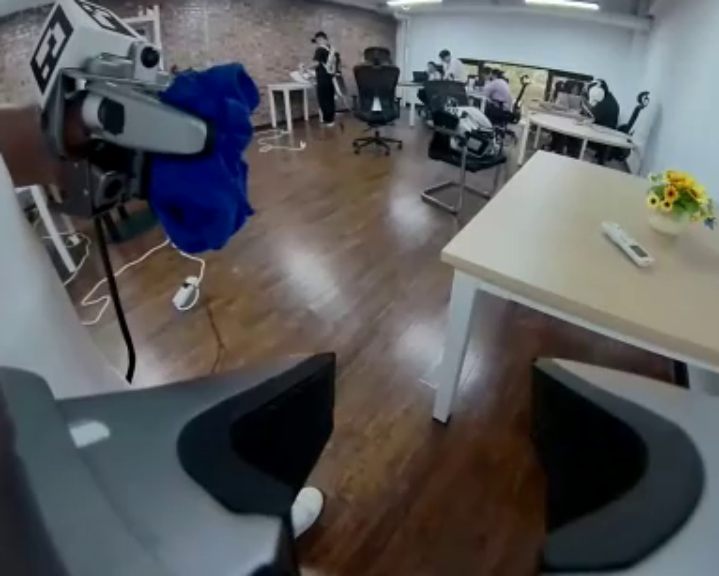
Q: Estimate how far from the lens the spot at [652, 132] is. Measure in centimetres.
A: 168.9 centimetres.
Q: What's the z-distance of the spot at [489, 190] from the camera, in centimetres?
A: 224.0 centimetres.
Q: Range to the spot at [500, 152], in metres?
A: 1.782 metres.
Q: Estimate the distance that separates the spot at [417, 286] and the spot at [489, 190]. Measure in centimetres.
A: 145.9 centimetres.
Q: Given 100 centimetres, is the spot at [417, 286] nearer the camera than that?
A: No.
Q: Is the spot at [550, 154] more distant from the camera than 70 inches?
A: No.
